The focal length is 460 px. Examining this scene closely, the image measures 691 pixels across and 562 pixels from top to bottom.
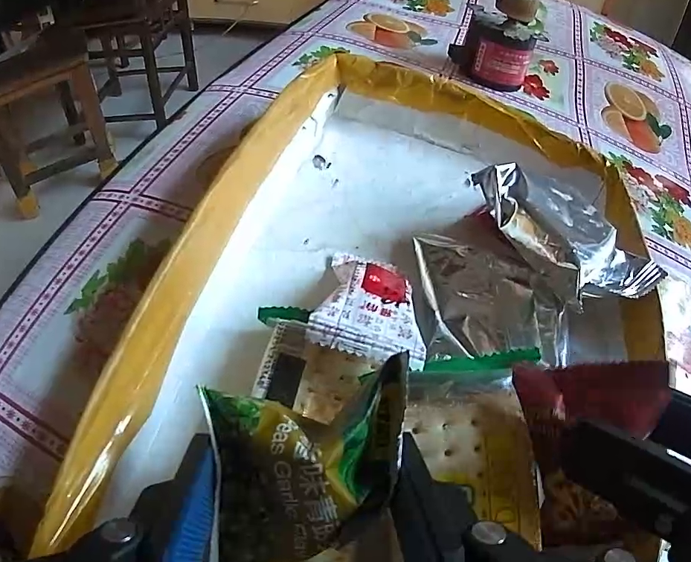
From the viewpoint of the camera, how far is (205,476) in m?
0.093

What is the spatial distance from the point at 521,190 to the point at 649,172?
0.716 ft

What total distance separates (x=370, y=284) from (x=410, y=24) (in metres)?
0.362

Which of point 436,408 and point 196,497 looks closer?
point 196,497

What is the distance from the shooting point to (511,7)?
0.955 ft

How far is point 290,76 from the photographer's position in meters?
0.305

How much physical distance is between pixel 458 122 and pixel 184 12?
1.561 metres

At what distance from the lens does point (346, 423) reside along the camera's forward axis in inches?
4.16

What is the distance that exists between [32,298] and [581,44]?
529 mm

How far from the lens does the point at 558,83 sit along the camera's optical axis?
0.367m

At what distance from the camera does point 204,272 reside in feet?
0.530

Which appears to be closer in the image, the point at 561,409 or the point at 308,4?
the point at 561,409

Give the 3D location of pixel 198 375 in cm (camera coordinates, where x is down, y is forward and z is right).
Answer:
(3.4, 15.9, -5.4)

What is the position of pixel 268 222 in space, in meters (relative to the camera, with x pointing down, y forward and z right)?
(-0.028, 0.212, -0.035)

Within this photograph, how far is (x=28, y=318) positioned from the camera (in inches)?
6.53

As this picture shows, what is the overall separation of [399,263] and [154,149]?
0.155m

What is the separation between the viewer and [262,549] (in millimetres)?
95

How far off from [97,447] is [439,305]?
13.3 centimetres

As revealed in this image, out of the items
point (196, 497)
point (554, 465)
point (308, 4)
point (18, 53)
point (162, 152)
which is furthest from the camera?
point (308, 4)

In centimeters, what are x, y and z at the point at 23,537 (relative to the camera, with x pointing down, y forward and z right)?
(8.6, 11.0, -11.0)

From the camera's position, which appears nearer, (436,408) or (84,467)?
(84,467)

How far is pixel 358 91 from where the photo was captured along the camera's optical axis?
253 millimetres

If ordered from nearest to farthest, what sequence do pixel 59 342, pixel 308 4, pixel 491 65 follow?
pixel 59 342 < pixel 491 65 < pixel 308 4
